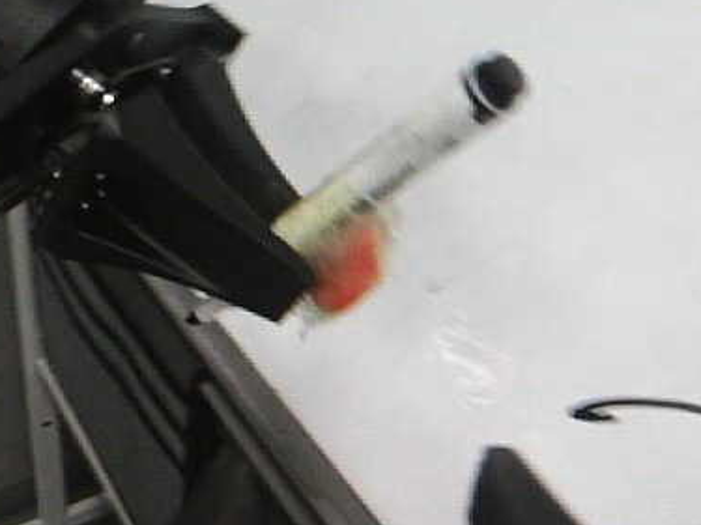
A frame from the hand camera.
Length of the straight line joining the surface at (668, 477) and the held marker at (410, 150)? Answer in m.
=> 0.192 m
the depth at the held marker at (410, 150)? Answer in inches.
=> 9.3 in
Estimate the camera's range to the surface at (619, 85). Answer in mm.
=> 423 mm
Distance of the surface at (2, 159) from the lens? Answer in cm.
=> 22.1 cm
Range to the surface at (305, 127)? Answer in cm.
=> 53.4 cm
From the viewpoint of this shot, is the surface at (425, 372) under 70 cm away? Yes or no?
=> yes
